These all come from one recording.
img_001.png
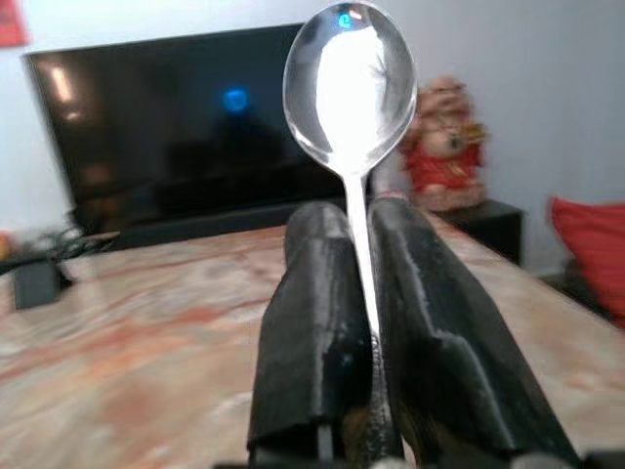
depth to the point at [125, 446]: 295 mm
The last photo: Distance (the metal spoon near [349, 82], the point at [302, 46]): 19 mm
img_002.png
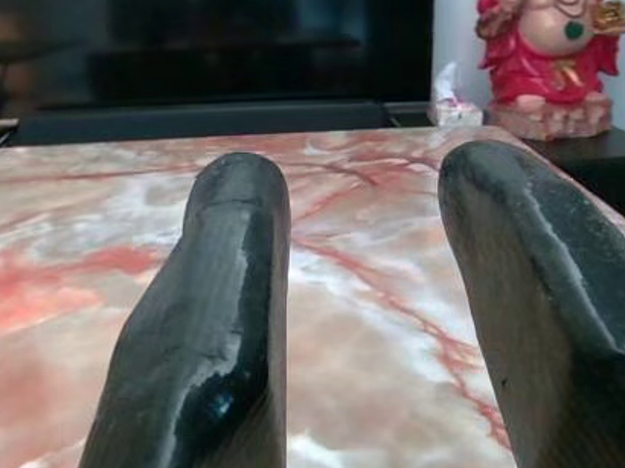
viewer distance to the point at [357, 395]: 311 mm
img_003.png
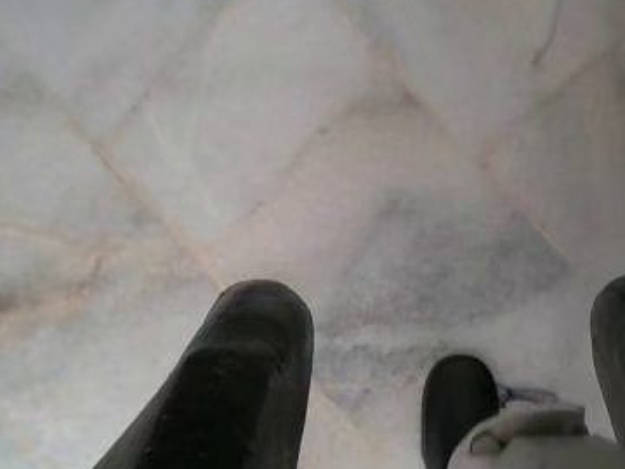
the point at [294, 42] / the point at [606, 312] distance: 621 mm
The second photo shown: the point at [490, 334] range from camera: 91 mm
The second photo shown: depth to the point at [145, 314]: 66 mm
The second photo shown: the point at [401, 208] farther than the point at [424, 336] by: 189 mm
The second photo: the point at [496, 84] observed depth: 1358 mm
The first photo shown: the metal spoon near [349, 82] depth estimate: 115 mm
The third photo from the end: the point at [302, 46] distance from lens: 117 mm
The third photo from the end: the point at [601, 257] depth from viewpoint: 805 mm
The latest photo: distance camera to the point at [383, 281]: 650 mm
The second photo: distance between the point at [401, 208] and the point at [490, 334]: 460 mm
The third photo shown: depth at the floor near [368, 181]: 660 mm
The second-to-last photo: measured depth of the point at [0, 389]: 327 mm
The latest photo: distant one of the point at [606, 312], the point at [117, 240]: The point at [117, 240]
